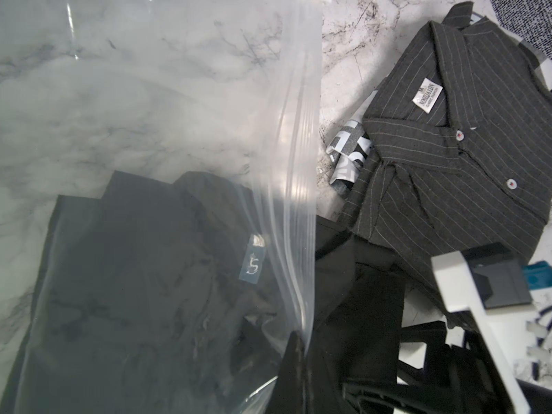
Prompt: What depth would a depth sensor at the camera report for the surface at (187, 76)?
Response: About 0.220 metres

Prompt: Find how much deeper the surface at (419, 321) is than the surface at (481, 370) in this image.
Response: About 0.113 metres

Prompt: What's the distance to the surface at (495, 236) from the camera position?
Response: About 0.227 metres

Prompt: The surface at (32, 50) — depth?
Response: About 0.198 metres

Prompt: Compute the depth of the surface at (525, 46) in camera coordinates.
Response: About 0.262 metres

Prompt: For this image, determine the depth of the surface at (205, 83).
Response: About 0.223 metres

